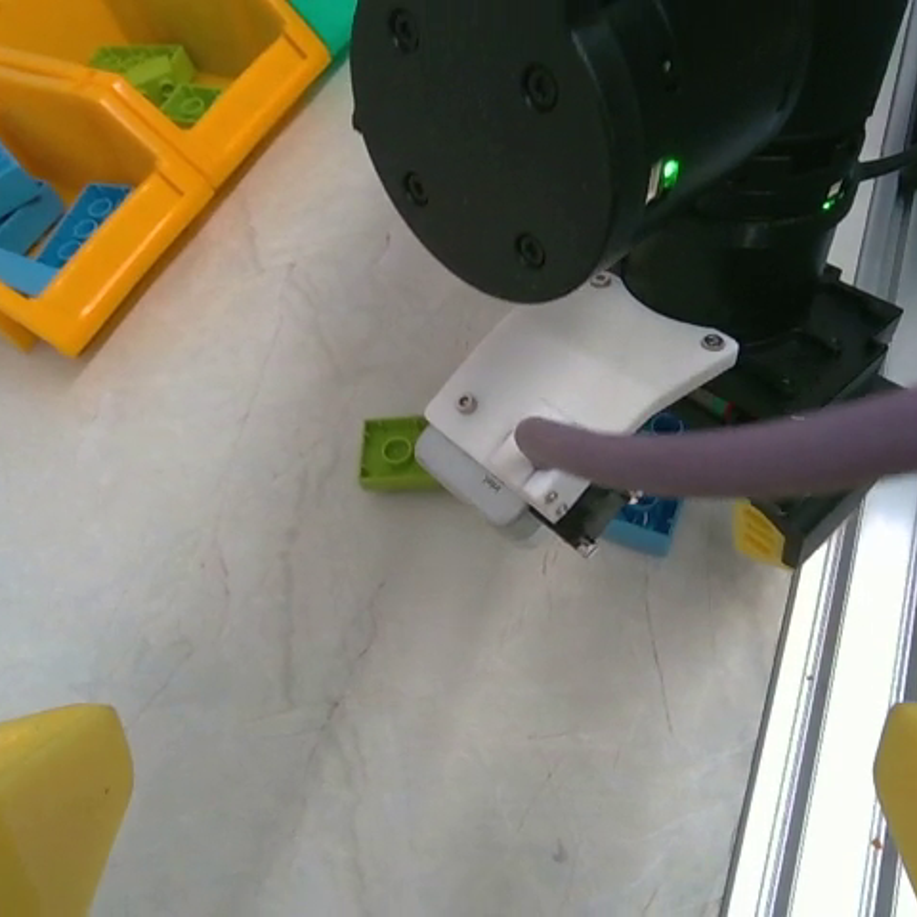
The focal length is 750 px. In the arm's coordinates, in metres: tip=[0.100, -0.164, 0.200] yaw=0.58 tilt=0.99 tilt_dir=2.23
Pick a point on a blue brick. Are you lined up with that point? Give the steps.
Blue brick: pixel (23, 276)
Where the gripper would land if lowered straight down: (566, 842)
Error right in the picture ≈ -0.258 m
Error up in the picture ≈ 0.258 m
Picture right, in the arm's axes = (cos(yaw), sin(yaw)) = (cos(0.58), sin(0.58)) = (0.836, 0.548)
Picture up, in the arm's axes = (-sin(yaw), cos(yaw)) = (-0.548, 0.836)
Move = error right · picture right + error up · picture up = -0.258 · (0.836, 0.548) + 0.258 · (-0.548, 0.836) = (-0.357, 0.074) m
Target = tip + move = (0.100, -0.164) + (-0.357, 0.074) = (-0.257, -0.090) m
Distance to move = √((-0.357)² + 0.074²) = 0.365 m
Lined up (within 0.02 m)? 0.365 ≥ 0.02, so no
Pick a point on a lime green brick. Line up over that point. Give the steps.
Lime green brick: pixel (388, 440)
Where the gripper would land if lowered straight down: (566, 842)
Error right in the picture ≈ -0.068 m
Error up in the picture ≈ 0.158 m
Picture right, in the arm's axes = (cos(yaw), sin(yaw)) = (cos(0.58), sin(0.58)) = (0.836, 0.548)
Picture up, in the arm's axes = (-sin(yaw), cos(yaw)) = (-0.548, 0.836)
Move = error right · picture right + error up · picture up = -0.068 · (0.836, 0.548) + 0.158 · (-0.548, 0.836) = (-0.143, 0.095) m
Target = tip + move = (0.100, -0.164) + (-0.143, 0.095) = (-0.043, -0.069) m
Distance to move = √((-0.143)² + 0.095²) = 0.172 m
Lined up to begin with (within 0.02 m)? 0.172 ≥ 0.02, so no
